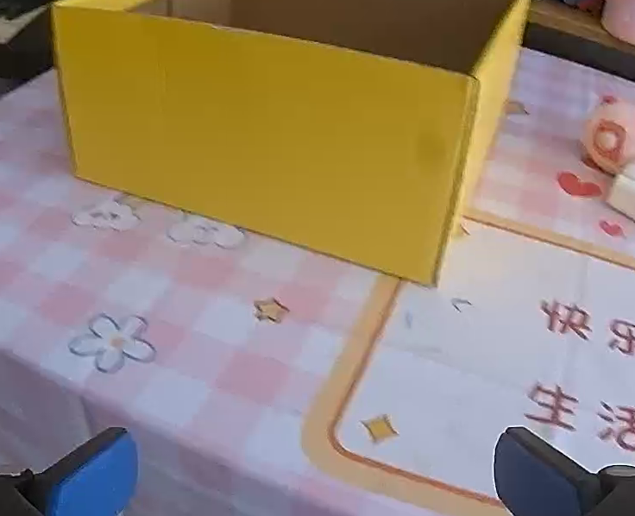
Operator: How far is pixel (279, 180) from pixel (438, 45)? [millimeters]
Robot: Around 209 mm.
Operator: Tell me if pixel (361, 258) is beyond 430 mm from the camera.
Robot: No.
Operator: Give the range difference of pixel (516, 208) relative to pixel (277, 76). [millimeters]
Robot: Around 107 mm.
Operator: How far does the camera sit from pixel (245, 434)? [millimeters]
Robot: Around 256 mm.
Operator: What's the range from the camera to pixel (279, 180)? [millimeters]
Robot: Around 329 mm.
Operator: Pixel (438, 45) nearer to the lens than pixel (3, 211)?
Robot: No.
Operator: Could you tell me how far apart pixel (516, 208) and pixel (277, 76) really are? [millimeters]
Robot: Around 189 mm.
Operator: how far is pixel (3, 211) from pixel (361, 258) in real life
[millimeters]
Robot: Around 219 mm.
